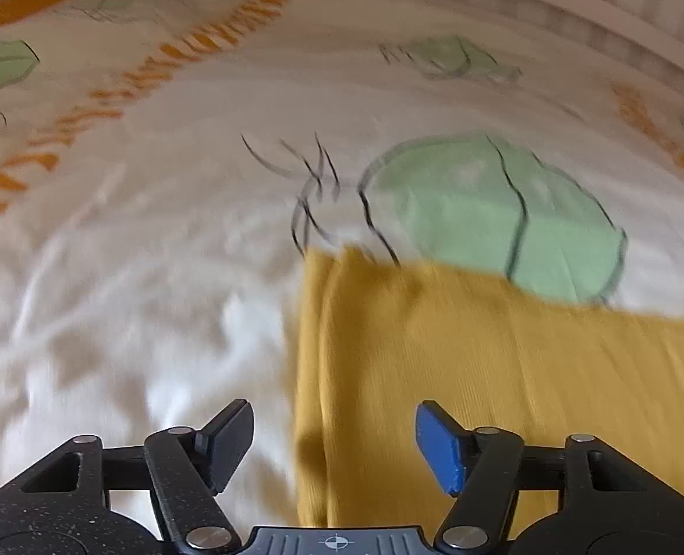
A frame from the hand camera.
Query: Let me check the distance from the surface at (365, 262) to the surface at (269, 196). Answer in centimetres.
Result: 9.4 centimetres
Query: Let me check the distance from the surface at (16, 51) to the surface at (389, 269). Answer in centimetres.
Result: 53.9 centimetres
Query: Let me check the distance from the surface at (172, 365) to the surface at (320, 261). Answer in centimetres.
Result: 9.0 centimetres
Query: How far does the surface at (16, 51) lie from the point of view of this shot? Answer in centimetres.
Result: 37.5 centimetres
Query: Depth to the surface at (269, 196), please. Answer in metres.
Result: 0.285 metres
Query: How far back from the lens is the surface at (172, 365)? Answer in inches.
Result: 6.9 inches
